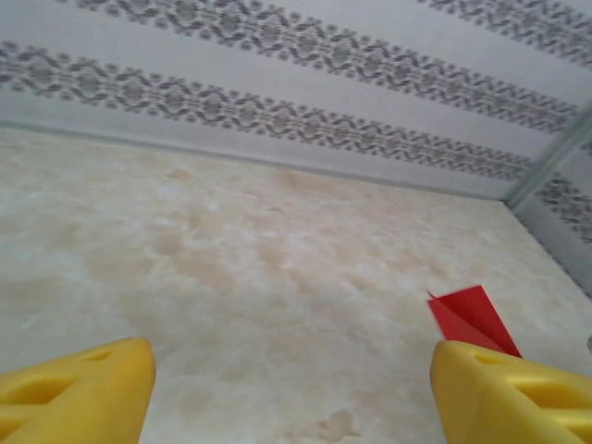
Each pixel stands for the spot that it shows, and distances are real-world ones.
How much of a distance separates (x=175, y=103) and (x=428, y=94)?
450 millimetres

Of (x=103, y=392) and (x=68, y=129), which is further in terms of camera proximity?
(x=68, y=129)

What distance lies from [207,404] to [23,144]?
42.9cm

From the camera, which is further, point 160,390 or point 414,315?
point 414,315

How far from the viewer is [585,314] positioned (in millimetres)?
631

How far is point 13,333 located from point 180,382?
15.4cm

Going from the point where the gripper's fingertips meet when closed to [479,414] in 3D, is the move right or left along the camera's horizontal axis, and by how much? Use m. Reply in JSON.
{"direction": "right", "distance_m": 0.037}

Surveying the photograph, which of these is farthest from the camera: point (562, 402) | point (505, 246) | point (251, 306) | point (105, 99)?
point (505, 246)

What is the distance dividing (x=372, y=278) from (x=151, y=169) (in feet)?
1.186

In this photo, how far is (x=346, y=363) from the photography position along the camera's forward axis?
40.8 cm

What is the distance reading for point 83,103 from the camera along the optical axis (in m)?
0.540

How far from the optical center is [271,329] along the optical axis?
0.410m

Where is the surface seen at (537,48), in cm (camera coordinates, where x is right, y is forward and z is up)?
(44.7, 64.9, 31.8)

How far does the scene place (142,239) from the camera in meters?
0.443

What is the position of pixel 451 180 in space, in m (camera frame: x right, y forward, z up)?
(0.374, 0.836, 0.102)

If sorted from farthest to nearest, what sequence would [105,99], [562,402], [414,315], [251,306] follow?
1. [105,99]
2. [414,315]
3. [251,306]
4. [562,402]

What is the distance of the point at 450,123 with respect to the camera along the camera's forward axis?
0.723 meters

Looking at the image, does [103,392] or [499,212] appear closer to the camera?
[103,392]

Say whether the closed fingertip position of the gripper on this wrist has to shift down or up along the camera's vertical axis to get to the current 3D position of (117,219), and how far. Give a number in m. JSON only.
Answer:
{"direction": "up", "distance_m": 0.041}

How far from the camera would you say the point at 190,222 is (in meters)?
0.488

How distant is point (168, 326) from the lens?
37.3 cm

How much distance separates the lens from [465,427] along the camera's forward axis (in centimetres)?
7.8

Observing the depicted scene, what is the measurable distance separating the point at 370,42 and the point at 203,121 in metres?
0.298

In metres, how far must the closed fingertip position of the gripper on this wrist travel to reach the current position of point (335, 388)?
0.324

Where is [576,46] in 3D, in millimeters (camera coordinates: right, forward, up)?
(526, 660, 327)

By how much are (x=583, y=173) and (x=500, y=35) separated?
1.252 ft

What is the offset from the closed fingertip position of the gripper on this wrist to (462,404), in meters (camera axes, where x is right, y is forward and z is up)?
(0.037, -0.014, -0.005)
